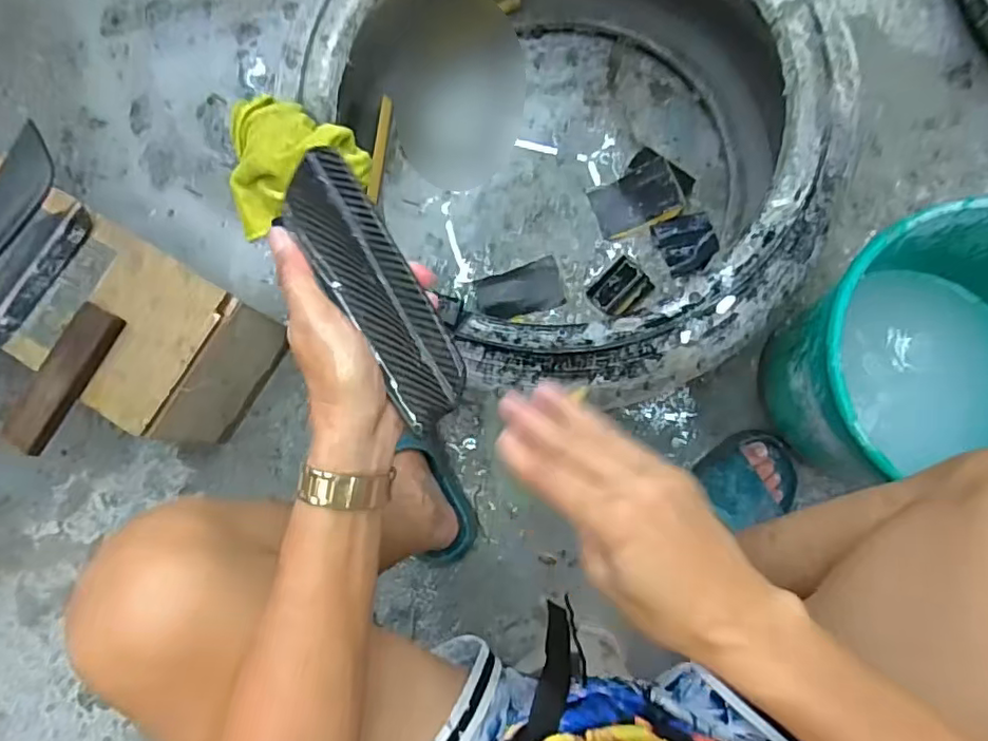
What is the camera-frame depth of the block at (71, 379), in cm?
64.0
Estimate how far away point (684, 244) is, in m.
0.80
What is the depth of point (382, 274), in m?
0.35
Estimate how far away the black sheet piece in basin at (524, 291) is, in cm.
82.2
